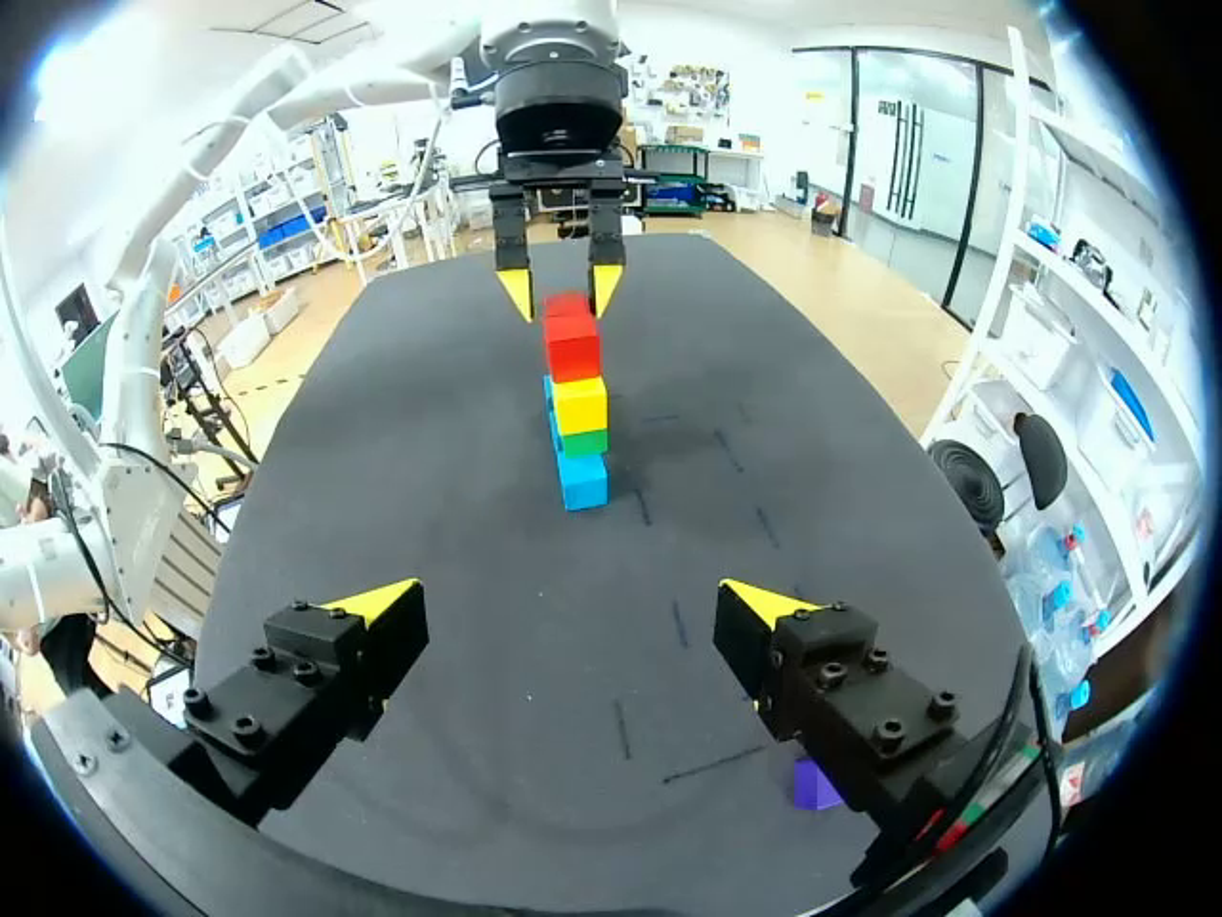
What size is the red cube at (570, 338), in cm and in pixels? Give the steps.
Real span ≈ 3.9 cm
Edge pixels: (568, 315), (576, 379)
Span in the image = sqrt((576 - 568)^2 + (379 - 315)^2) = 64 px
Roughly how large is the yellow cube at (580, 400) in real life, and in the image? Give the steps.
Real span ≈ 3.2 cm
Edge pixels: (577, 381), (585, 432)
Span in the image = sqrt((585 - 577)^2 + (432 - 381)^2) = 52 px
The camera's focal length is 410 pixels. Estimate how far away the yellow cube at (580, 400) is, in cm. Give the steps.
Distance from the camera = focal length * real span / span in the image = 410 * 3.2 / 52 = 25.2 cm
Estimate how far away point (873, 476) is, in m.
0.280
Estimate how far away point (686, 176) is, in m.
3.335
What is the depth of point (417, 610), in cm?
10.0
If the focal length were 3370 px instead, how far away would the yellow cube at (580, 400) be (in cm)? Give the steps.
Distance from the camera = focal length * real span / span in the image = 3370 * 3.2 / 52 = 207.4 cm
